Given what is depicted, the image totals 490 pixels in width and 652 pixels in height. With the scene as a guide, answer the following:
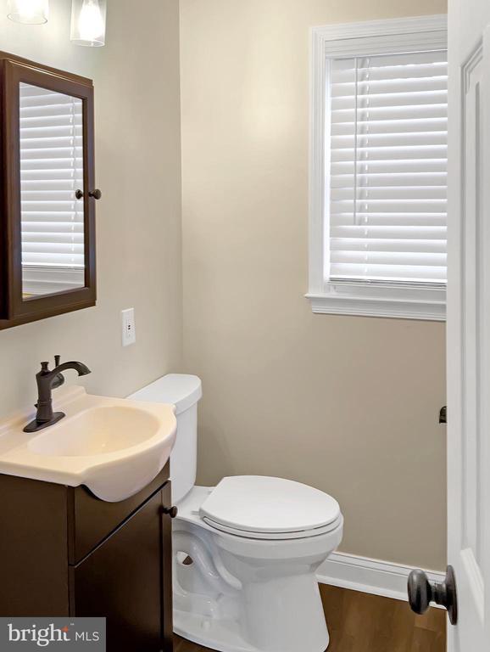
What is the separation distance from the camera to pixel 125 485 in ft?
5.16

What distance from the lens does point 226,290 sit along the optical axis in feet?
8.92

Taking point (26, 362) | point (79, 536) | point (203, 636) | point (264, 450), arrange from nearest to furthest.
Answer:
point (79, 536) → point (26, 362) → point (203, 636) → point (264, 450)

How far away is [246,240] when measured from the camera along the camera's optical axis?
265 cm

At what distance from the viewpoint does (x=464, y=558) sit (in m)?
0.82

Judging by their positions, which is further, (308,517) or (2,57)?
(308,517)

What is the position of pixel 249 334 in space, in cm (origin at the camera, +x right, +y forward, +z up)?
(2, 270, -3)

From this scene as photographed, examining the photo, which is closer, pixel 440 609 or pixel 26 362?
pixel 26 362

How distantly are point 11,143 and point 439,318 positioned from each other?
1565 millimetres

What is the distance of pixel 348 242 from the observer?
2.54 metres

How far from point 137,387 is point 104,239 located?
571mm

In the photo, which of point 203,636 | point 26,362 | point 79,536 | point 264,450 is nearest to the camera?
point 79,536

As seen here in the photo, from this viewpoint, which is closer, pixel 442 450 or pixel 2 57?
pixel 2 57

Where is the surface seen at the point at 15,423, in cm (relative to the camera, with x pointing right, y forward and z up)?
(-60, 174, -25)

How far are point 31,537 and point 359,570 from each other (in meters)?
1.55

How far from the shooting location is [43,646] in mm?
1547

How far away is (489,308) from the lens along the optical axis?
2.08ft

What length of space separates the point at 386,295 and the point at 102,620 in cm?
149

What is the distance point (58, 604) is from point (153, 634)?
0.48 meters

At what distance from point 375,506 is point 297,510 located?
0.57 m

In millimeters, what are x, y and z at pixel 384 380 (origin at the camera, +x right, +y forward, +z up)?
(532, 2539, -209)

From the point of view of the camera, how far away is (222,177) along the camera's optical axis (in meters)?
2.65

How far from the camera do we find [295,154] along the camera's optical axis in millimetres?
2537
